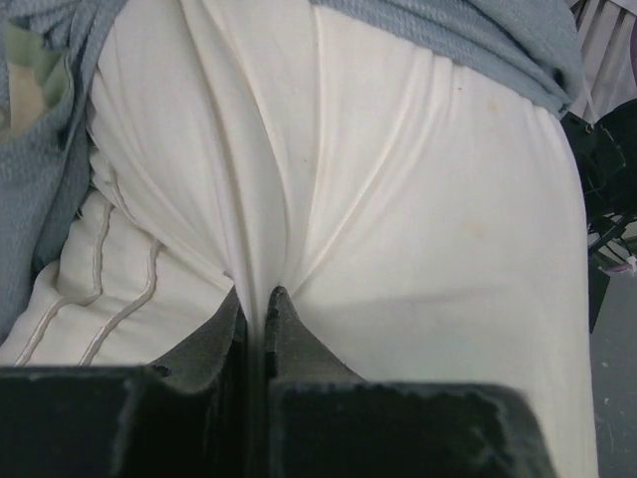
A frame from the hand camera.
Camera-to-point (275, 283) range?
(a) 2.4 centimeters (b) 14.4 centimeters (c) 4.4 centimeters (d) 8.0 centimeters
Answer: b
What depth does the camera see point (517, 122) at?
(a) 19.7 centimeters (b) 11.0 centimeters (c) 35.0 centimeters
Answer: a
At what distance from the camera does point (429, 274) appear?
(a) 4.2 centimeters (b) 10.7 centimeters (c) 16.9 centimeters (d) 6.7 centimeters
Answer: c
